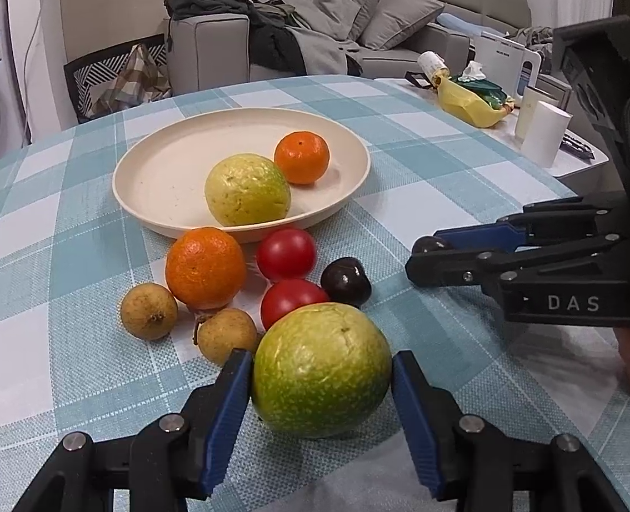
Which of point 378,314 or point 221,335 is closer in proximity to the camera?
point 221,335

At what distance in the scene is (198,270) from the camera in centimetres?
15.1

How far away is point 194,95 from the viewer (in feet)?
1.451

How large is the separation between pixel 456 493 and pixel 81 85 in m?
1.866

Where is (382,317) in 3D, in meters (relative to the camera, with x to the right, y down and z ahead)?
(0.035, 0.032, 0.174)

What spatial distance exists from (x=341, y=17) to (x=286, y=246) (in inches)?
58.23

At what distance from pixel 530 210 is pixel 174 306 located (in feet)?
0.672

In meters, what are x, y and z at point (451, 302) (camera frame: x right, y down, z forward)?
(0.078, 0.026, 0.183)

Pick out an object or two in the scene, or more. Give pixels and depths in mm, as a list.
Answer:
- large green guava [321, 370]: 100 mm
- sofa [439, 43]: 1418 mm
- yellow bag [464, 101]: 636 mm
- cream plate [153, 181]: 250 mm
- yellow-green guava [248, 190]: 181 mm
- mandarin [301, 157]: 233 mm

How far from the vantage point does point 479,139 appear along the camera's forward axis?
0.380 meters

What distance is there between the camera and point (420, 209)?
0.250 meters

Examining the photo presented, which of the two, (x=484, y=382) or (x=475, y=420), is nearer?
(x=475, y=420)

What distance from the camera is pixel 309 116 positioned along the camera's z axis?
0.306 meters

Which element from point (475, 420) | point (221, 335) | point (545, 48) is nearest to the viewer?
point (475, 420)

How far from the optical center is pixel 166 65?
1.419 m

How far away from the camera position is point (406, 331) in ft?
0.551

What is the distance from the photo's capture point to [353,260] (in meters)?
0.173

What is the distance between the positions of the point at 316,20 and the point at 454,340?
1434mm
